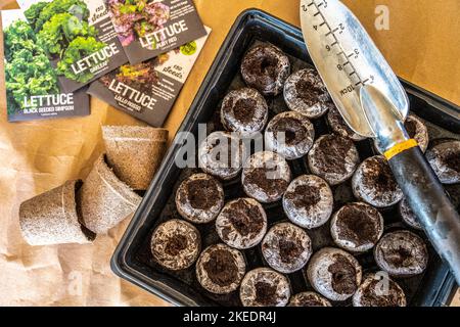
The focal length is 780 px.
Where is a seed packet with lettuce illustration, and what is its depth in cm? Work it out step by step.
Position in the image: (149, 83)
Opposite edges: (109, 103), (210, 32)
Size in the image = √((210 - 109)² + (103 - 32)²) = 123 px
True size ≈ 11.0 cm
Distance = focal length × true size / size in the image = 780 × 11.0 / 123 = 69.8 cm
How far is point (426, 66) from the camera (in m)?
0.677
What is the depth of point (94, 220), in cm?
65.8
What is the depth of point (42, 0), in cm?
70.9
